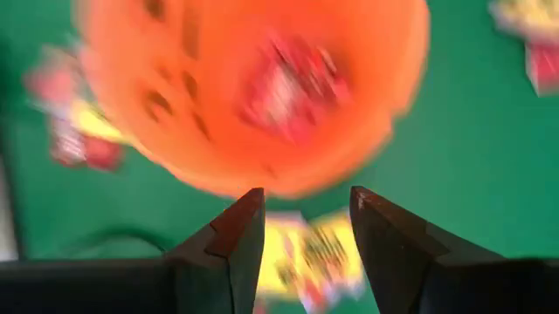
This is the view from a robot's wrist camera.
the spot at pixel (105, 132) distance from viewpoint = 289 millimetres
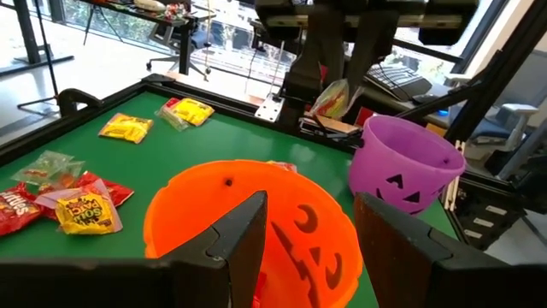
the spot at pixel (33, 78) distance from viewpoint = 2231 millimetres
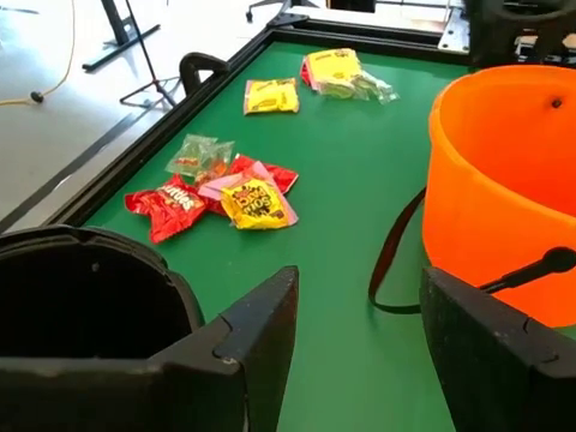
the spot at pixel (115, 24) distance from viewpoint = 2790 millimetres
